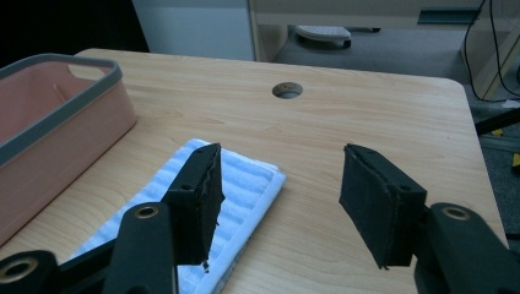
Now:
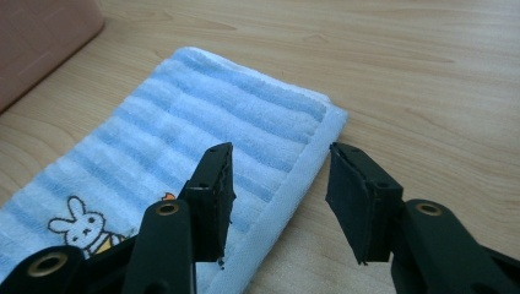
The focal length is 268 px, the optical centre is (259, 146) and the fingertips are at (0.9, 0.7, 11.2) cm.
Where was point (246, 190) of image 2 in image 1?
[229, 219]
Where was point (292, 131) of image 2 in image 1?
[254, 187]
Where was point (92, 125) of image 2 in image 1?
[136, 188]
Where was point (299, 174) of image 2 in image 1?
[258, 209]
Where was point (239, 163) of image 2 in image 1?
[226, 204]
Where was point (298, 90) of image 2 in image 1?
[259, 163]
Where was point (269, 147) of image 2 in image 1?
[242, 196]
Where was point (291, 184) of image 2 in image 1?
[254, 214]
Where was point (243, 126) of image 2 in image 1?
[228, 185]
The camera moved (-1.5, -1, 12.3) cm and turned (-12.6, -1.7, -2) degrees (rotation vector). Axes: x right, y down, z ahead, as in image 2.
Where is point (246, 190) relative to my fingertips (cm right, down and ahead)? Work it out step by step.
In image 1: (229, 219)
Lens distortion: small
Without the rotation = (229, 219) rotated by (12.6, 1.7, 2) degrees = (237, 157)
Shift in y = 157 − 190 = -33 px
Pixels from centre = 157 − 146 = 11 px
Depth = (focal length × move down − pixels from centre × move ahead) / shift = (268 × (-1) − 11 × 12.3) / (-33) = (-268 − 135.3) / (-33) = -403.3 / (-33) = 12.2 cm
Right of the camera = (x − centre x) × depth / focal length = (246 − 259) × 12.2 / 268 = -0.6 cm
Down from the camera = (y − centre y) × depth / focal length = (190 − 146) × 12.2 / 268 = 2.0 cm
From the fingertips = (right, down, depth) − fingertips = (-0.6, 2.0, 12.2) − (0.9, 0.7, 11.2) = (-1.5, 1.3, 1.0) cm
Between the fingers? maybe
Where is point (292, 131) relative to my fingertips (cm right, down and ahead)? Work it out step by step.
In image 1: (254, 187)
Lens distortion: small
Without the rotation = (254, 187) rotated by (12.6, 1.7, 2) degrees = (262, 128)
Shift in x = 262 − 292 = -30 px
Pixels from centre = 262 − 259 = 3 px
Depth = (focal length × move right − pixels from centre × move ahead) / shift = (268 × (-1.5) − 3 × 12.3) / (-30) = (-402 − 36.9) / (-30) = -438.9 / (-30) = 14.6 cm
Right of the camera = (x − centre x) × depth / focal length = (292 − 259) × 14.6 / 268 = 1.8 cm
Down from the camera = (y − centre y) × depth / focal length = (131 − 146) × 14.6 / 268 = -0.8 cm
From the fingertips = (right, down, depth) − fingertips = (1.8, -0.8, 14.6) − (0.9, 0.7, 11.2) = (0.9, -1.5, 3.4) cm
Between the fingers? no
